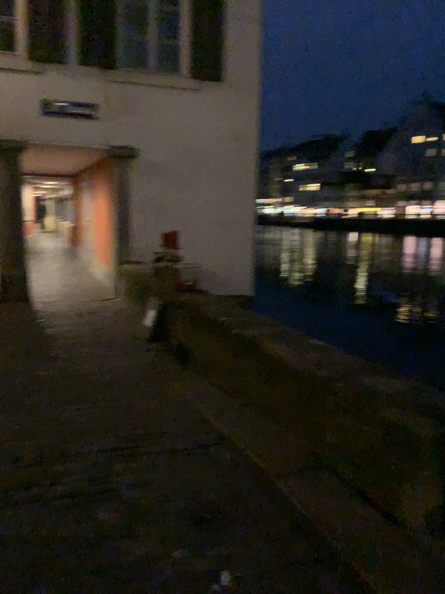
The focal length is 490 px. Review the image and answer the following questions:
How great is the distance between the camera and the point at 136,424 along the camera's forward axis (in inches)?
127

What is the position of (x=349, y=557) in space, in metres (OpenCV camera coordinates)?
(0.51, 1.06, 1.96)

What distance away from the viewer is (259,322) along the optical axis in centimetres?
382

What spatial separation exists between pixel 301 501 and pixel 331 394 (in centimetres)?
57

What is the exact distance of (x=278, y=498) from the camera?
2.41 metres

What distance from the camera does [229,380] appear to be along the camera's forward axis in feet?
12.8

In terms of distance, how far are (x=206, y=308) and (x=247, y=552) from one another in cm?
264

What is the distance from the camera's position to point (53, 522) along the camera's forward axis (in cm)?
213

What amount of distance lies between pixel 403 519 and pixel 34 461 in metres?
1.88

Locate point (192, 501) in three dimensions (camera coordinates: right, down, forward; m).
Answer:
(-0.14, 1.03, 2.38)

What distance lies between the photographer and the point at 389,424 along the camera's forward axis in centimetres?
220

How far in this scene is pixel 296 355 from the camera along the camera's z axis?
3.07 m

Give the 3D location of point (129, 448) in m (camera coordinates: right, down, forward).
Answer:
(-0.54, 0.93, 2.90)

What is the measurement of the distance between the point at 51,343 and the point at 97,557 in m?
3.32

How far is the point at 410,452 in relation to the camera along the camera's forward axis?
210 centimetres

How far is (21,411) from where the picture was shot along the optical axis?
3.32 metres

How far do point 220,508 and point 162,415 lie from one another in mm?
1161
